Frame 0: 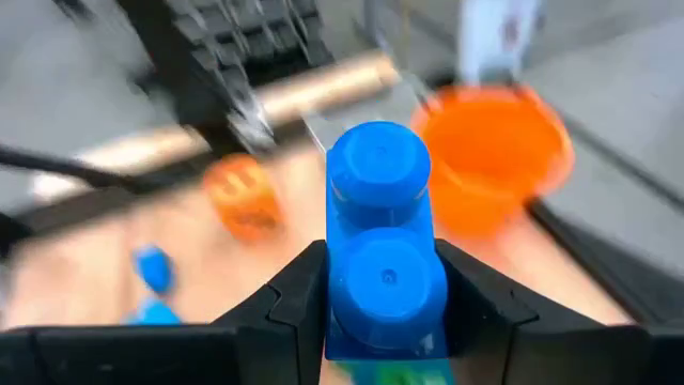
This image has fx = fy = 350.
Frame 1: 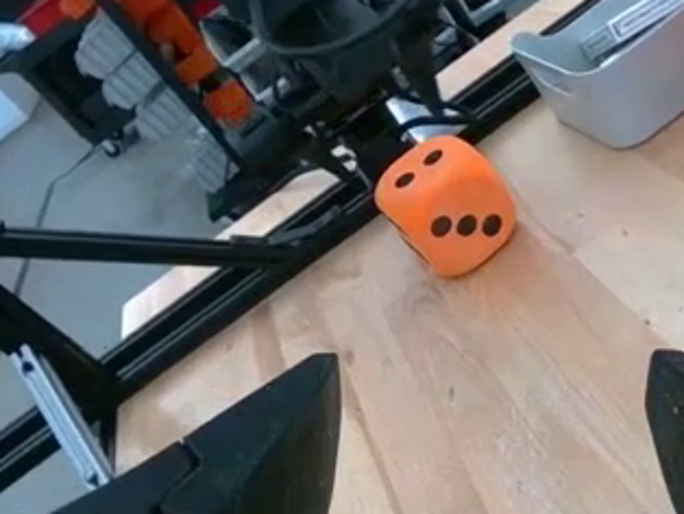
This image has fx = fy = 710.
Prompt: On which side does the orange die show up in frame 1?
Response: Right

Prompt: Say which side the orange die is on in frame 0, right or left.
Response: Left

